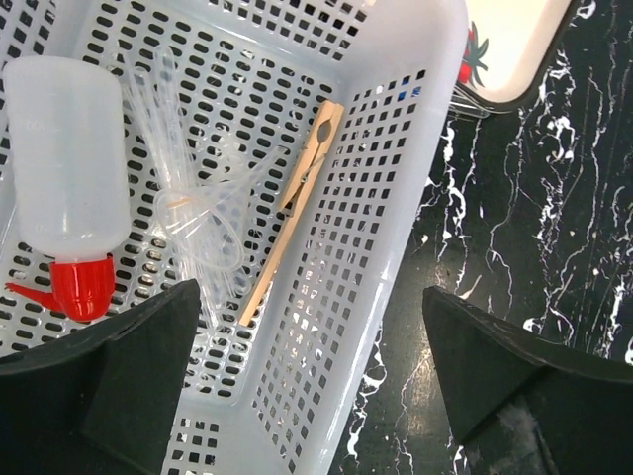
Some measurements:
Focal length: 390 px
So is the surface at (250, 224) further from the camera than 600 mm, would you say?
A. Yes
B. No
B
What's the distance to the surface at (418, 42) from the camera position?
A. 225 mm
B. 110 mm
A
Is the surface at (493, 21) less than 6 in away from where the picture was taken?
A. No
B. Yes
A
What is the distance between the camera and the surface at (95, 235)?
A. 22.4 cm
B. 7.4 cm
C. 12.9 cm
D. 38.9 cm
A
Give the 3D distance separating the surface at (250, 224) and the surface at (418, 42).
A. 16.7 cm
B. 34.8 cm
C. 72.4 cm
A
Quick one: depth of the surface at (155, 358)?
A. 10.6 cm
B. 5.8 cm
A
